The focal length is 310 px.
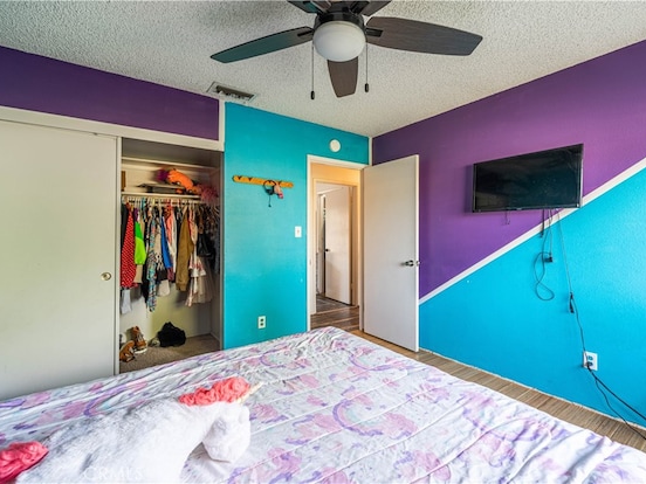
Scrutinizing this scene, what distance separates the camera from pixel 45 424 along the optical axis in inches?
42.1

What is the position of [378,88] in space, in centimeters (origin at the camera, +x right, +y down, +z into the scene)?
(45, -122, 247)

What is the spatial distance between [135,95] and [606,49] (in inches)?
129

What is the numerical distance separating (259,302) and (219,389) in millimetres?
2101

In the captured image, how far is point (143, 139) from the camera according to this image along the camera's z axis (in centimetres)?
251

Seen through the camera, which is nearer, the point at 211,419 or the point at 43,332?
the point at 211,419

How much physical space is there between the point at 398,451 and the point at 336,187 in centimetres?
475

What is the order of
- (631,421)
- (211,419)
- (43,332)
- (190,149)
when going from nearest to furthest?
(211,419), (631,421), (43,332), (190,149)

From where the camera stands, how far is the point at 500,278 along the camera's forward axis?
2.50m

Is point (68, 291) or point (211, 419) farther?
point (68, 291)

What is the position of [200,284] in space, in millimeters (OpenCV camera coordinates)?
(-1260, 446, 3345)

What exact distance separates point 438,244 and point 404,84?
1484mm

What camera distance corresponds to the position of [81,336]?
230 cm

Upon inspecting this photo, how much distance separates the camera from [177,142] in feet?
8.69

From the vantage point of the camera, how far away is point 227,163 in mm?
2863

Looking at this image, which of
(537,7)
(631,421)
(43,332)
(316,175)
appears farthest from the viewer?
(316,175)

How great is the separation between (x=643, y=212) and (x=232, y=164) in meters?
3.02

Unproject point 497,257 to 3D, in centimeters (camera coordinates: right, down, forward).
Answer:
(146, 13, 252)

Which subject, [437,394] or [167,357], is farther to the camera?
[167,357]

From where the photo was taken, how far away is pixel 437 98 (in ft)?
8.71

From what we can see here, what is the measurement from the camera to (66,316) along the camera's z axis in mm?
2260

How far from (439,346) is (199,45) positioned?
3.14 m

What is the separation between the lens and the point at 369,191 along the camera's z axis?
11.8 feet
